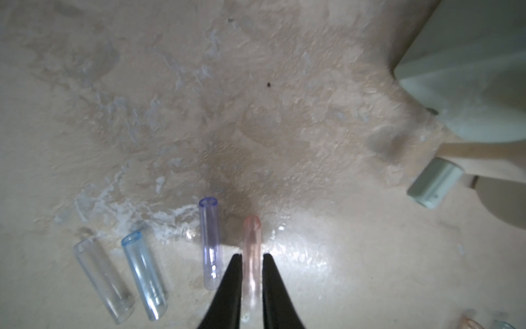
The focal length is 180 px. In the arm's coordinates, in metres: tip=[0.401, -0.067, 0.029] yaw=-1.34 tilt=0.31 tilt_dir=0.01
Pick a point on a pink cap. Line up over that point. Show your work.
Pink cap: pixel (252, 237)
Spot straight below the gripper: (253, 251)
Offset right in the image ≈ -0.001 m
Offset up in the image ≈ 0.010 m
Image right, in the arm's axes = (cos(yaw), sin(yaw)) = (cos(-1.34), sin(-1.34)) = (0.229, -0.973)
Image up, in the arm's axes = (-sin(yaw), cos(yaw)) = (0.973, 0.229)
Move = offset right × image right + offset up × image up = -0.001 × (0.229, -0.973) + 0.010 × (0.973, 0.229) = (0.010, 0.003) m
New position = tip + move = (0.401, -0.067) + (0.010, 0.003) = (0.411, -0.064) m
Distance to move = √(0.010² + 0.003²) = 0.010 m
Lined up to begin with (within 0.02 m)? 0.010 < 0.02, so yes
